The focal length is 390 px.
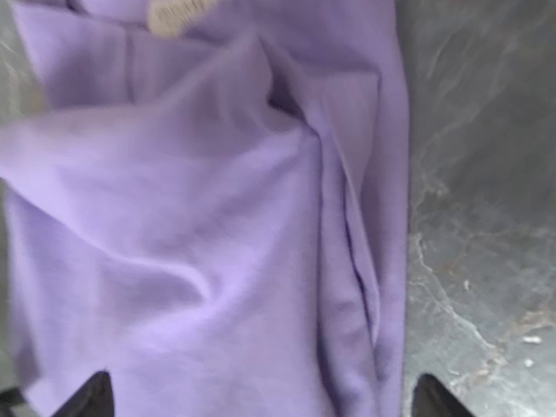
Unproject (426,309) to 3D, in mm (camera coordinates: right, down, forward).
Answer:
(50, 32, 139)

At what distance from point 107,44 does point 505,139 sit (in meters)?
0.175

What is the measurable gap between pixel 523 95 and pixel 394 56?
0.124 feet

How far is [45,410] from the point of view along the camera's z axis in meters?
0.198

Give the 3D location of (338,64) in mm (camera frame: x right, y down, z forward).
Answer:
(20, -47, 132)

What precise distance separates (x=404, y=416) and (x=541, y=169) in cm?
9.5

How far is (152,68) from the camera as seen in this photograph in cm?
17.1

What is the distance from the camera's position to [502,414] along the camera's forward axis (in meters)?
0.134

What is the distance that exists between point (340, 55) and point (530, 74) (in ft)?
0.184

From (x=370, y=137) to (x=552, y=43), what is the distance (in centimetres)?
5.4

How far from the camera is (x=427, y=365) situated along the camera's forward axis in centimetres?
14.3

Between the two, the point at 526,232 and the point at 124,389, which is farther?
the point at 124,389

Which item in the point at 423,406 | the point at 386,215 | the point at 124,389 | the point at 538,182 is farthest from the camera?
the point at 124,389

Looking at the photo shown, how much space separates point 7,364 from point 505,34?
0.403 metres

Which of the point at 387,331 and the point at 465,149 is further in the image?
the point at 387,331

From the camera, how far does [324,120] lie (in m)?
0.131

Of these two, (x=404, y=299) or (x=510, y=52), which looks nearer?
(x=510, y=52)

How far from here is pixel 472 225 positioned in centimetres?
12.5

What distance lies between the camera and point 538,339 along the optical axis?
12.4 centimetres

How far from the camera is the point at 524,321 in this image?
0.125 metres

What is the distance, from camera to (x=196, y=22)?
159 mm

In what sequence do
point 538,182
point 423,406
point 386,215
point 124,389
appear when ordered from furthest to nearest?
point 124,389
point 386,215
point 538,182
point 423,406

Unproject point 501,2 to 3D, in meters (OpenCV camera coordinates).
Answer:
(0.063, -0.055, 0.108)
